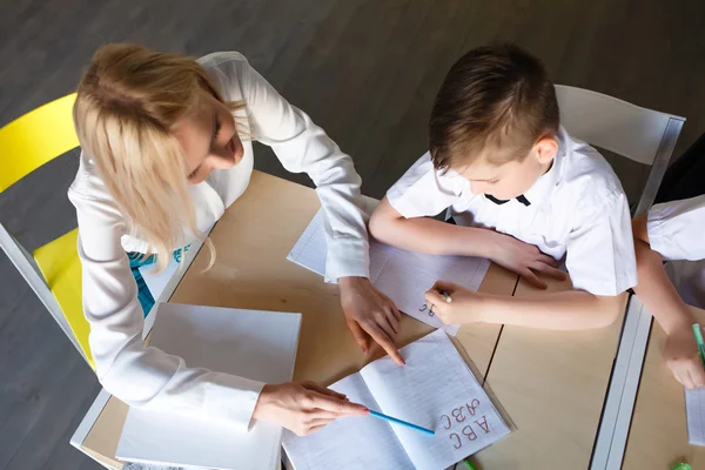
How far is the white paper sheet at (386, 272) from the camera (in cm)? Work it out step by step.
Edge pixels: (314, 215), (476, 289)
True size ≈ 34.4 cm
Size in the image = √((476 − 314)² + (289 − 215)²) = 178 px
Focal length ≈ 600 px
Depth = focal length × true size ÷ size in the image = 600 × 34.4 ÷ 178 = 116.0 cm
